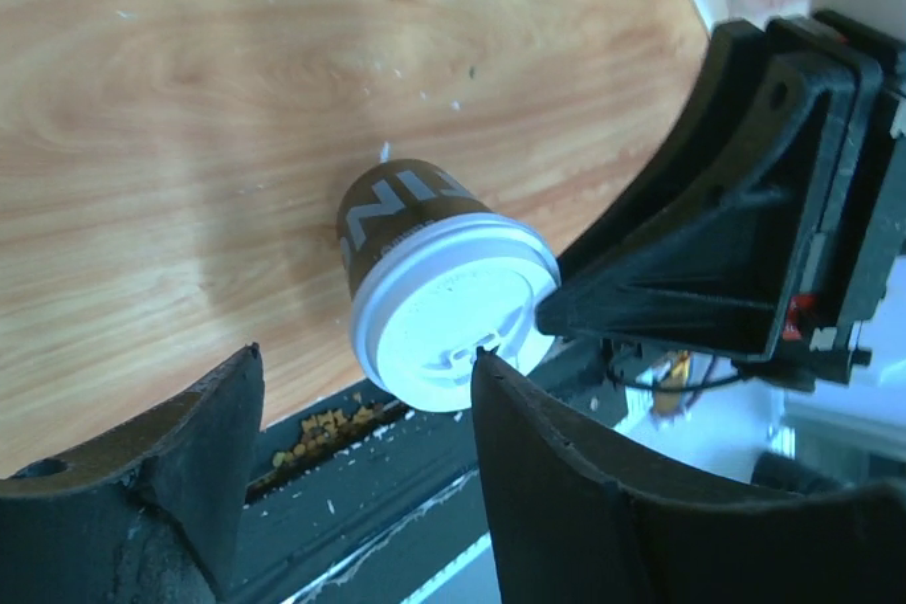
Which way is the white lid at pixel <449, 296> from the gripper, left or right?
right
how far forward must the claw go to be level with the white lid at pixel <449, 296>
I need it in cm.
~5.0 cm
